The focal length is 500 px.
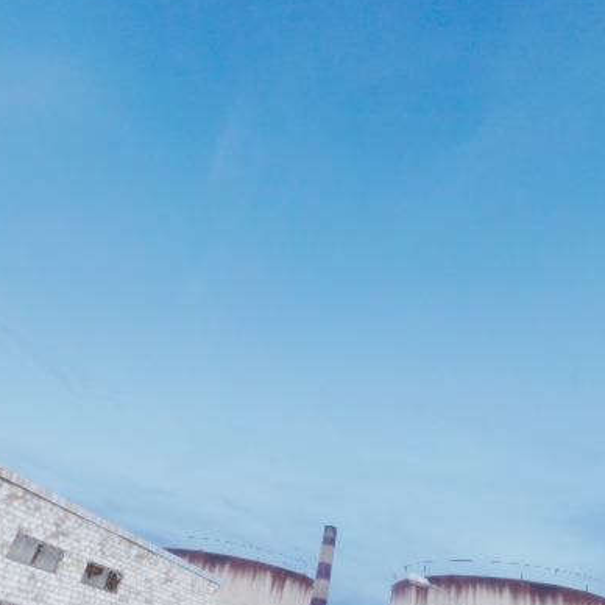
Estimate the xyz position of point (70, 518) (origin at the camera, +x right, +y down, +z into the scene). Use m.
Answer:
(-10.67, 10.38, 23.26)

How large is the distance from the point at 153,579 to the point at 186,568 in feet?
9.51

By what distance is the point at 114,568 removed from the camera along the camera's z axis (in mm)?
25215

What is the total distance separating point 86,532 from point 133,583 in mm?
4949

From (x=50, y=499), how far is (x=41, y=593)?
13.3 ft

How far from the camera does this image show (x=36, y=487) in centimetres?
2165

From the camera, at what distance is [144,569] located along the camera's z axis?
2714 cm

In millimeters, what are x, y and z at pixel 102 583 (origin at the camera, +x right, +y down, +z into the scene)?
(-10920, 15784, 26657)

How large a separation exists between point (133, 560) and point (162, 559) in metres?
2.65

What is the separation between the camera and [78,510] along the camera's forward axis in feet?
76.8

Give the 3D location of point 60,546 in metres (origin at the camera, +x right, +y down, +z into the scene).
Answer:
(-10.90, 11.38, 22.51)

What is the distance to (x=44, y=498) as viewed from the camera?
21.9m

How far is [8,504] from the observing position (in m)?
20.7

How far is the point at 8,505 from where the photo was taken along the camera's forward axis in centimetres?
2065

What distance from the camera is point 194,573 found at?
31.1 meters

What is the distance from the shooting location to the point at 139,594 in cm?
2658
